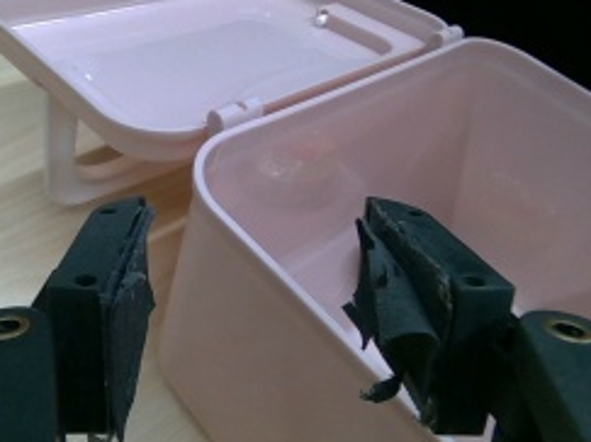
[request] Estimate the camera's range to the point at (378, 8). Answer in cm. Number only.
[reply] 32.6
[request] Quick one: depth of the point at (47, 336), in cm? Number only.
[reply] 6.5
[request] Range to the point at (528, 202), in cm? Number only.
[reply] 31.4
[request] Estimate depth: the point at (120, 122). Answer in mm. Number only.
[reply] 181
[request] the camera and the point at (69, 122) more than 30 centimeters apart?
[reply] No.
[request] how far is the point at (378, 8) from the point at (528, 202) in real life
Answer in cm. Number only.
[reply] 14.2
